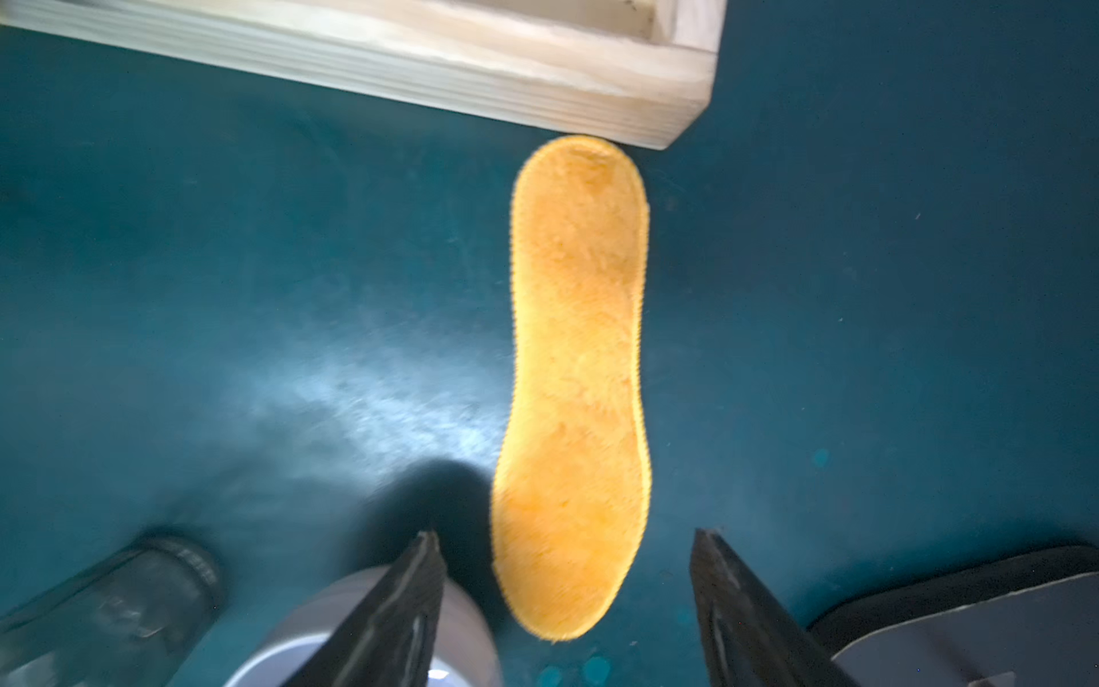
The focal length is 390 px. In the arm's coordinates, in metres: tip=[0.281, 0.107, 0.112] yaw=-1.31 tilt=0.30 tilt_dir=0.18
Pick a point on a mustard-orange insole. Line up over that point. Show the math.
Mustard-orange insole: pixel (574, 387)
Going straight down, the gripper lands at: (559, 411)
Gap right in the image ≈ 0.006 m
Gap up in the image ≈ 0.012 m
Image right, in the arm's axes = (cos(yaw), sin(yaw)) = (cos(-1.31), sin(-1.31)) = (0.258, -0.966)
Image up, in the arm's axes = (-sin(yaw), cos(yaw)) = (0.966, 0.258)
Move = gap right · image right + gap up · image up = 0.006 · (0.258, -0.966) + 0.012 · (0.966, 0.258) = (0.013, -0.003) m
Target = tip + move = (0.281, 0.107) + (0.013, -0.003) = (0.294, 0.104) m
Distance to move = √(0.013² + (-0.003)²) = 0.013 m
Lined up before the move (within 0.02 m)? 0.013 < 0.02, so yes
